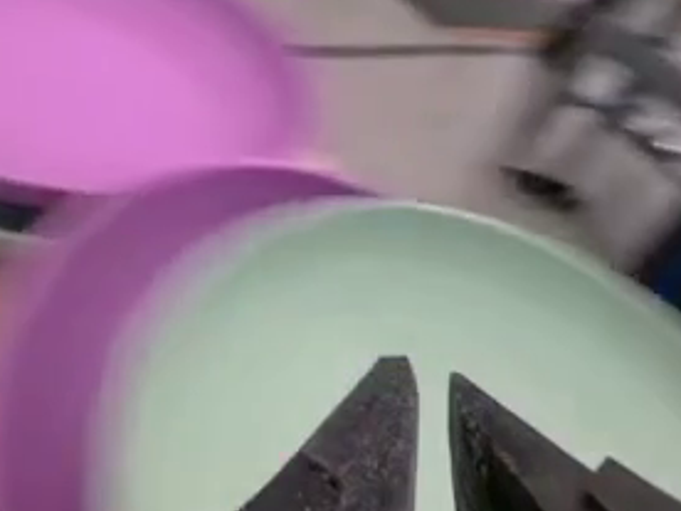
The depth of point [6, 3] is 29.5 centimetres.
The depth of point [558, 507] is 6.6 centimetres.
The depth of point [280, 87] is 30.9 centimetres.
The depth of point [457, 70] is 305.4 centimetres.
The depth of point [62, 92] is 28.0 centimetres.
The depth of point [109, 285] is 20.3 centimetres.
